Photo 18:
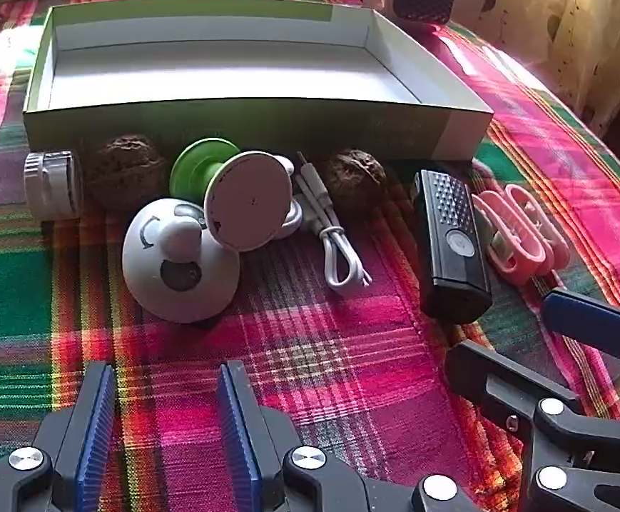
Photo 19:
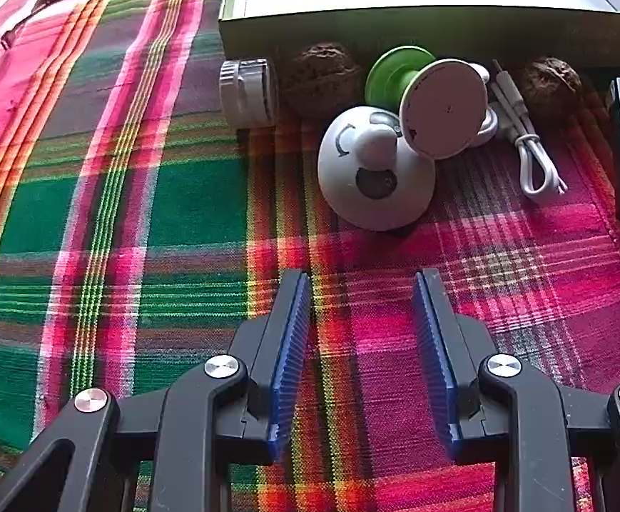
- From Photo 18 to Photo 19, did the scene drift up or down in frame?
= up
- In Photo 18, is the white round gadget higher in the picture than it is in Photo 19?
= no
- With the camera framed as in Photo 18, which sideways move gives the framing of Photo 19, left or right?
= left
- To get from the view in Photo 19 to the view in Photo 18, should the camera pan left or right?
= right
